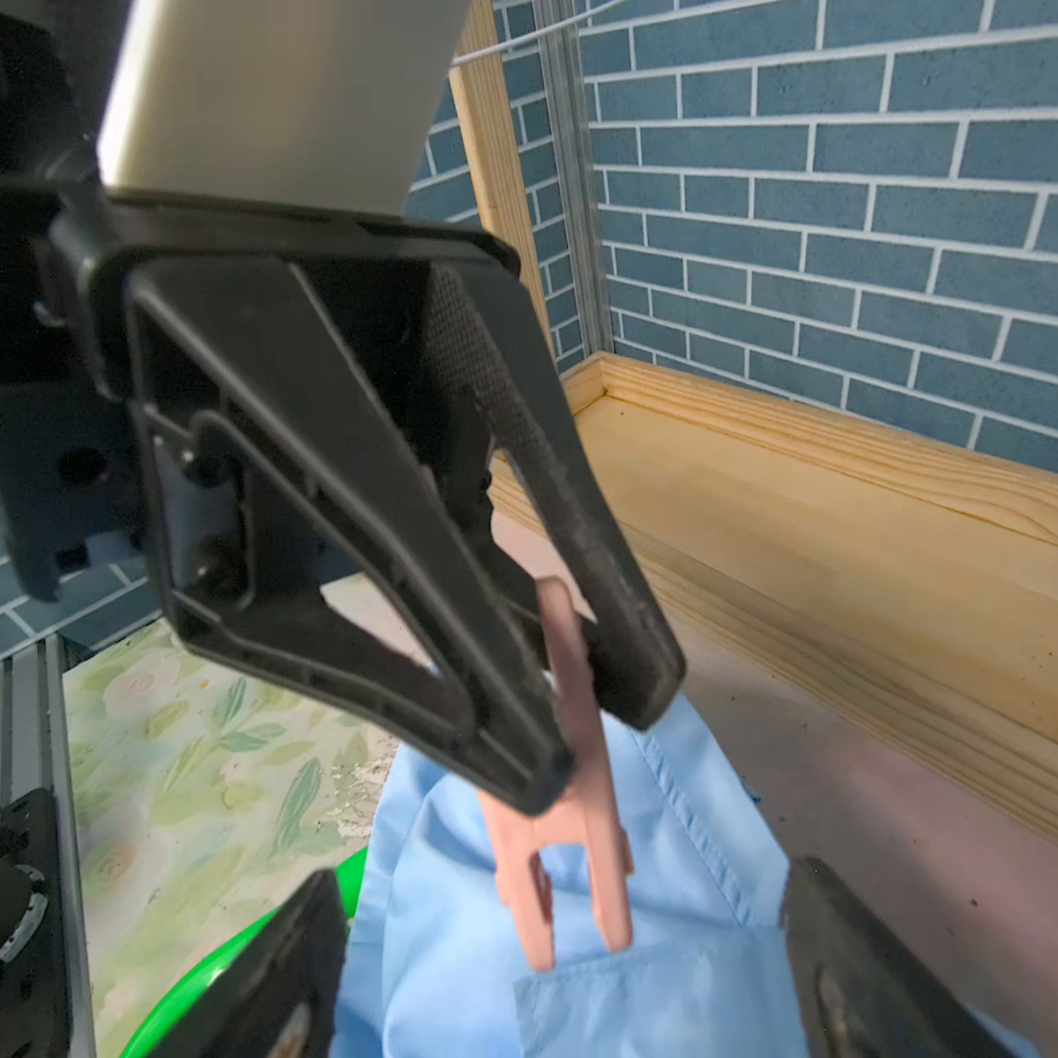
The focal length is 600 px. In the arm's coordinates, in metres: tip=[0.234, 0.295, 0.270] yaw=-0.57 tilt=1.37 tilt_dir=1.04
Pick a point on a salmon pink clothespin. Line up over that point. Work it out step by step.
Salmon pink clothespin: pixel (578, 825)
Going straight down, the gripper lands at: (554, 888)
Gap right in the picture ≈ 0.005 m
Gap up in the picture ≈ 0.005 m
Picture right, in the arm's axes = (cos(yaw), sin(yaw)) = (cos(-0.57), sin(-0.57)) = (0.842, -0.540)
Picture up, in the arm's axes = (-sin(yaw), cos(yaw)) = (0.540, 0.842)
Move = gap right · picture right + gap up · picture up = 0.005 · (0.842, -0.540) + 0.005 · (0.540, 0.842) = (0.007, 0.002) m
Target = tip + move = (0.234, 0.295) + (0.007, 0.002) = (0.241, 0.297) m
Distance to move = √(0.007² + 0.002²) = 0.007 m
Lined up already (within 0.02 m)? 0.007 < 0.02, so yes
